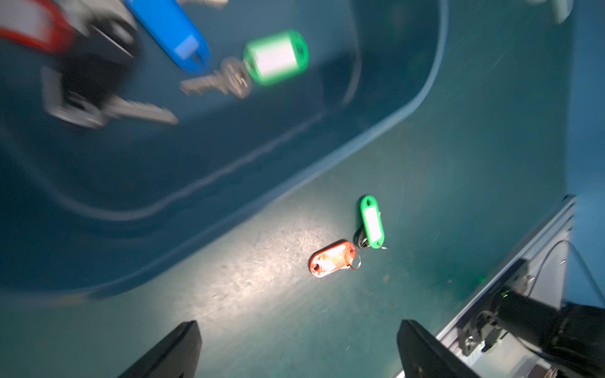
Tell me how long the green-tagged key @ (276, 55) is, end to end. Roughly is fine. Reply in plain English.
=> At full length, the green-tagged key @ (276, 55) measures close to 5 cm.
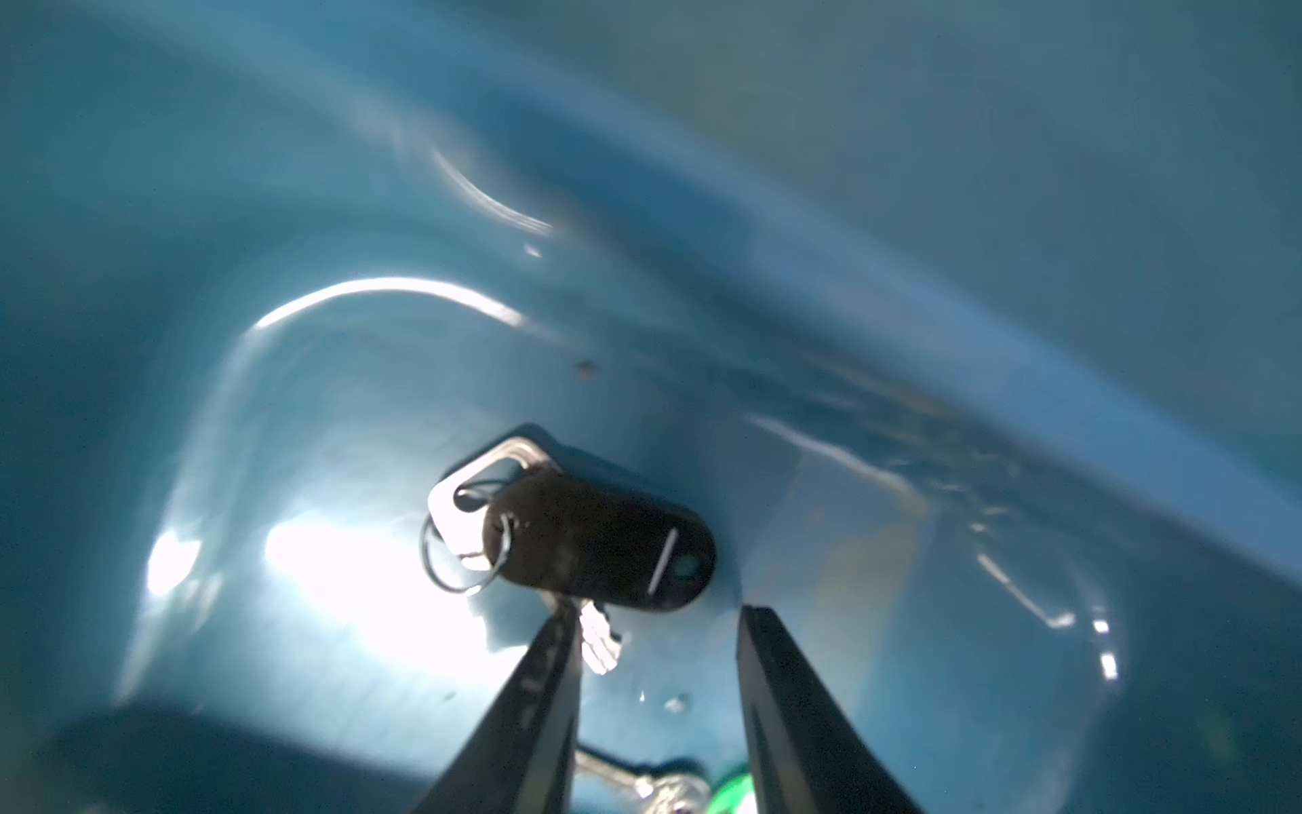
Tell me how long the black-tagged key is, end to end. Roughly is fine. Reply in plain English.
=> At full length, the black-tagged key measures close to 5 cm.
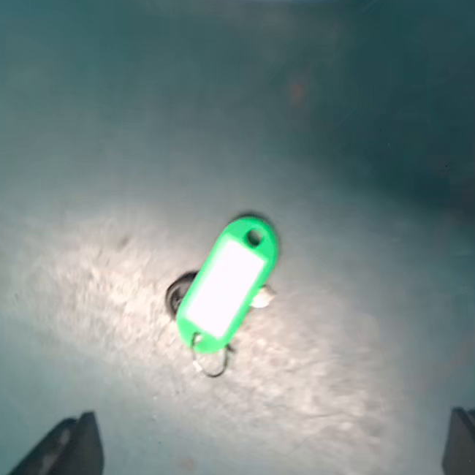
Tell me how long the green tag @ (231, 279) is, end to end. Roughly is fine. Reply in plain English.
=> At full length, the green tag @ (231, 279) measures close to 5 cm.
